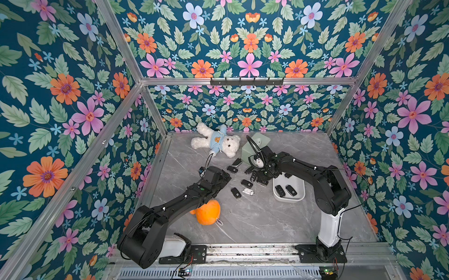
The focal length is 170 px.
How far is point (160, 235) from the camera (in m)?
0.431
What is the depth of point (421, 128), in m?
0.644
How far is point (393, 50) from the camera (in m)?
0.752
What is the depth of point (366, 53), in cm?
85.1
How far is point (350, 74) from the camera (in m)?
0.937
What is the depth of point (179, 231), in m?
0.819
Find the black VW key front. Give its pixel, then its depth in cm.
(237, 194), 91.9 cm
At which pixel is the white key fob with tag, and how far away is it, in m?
(251, 192), 0.931 m
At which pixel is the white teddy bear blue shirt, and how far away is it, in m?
(219, 141), 1.067 m
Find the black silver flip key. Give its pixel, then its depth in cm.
(238, 162), 104.7 cm
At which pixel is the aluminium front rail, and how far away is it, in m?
(255, 254), 0.762 m
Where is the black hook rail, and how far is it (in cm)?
(255, 82), 93.4 cm
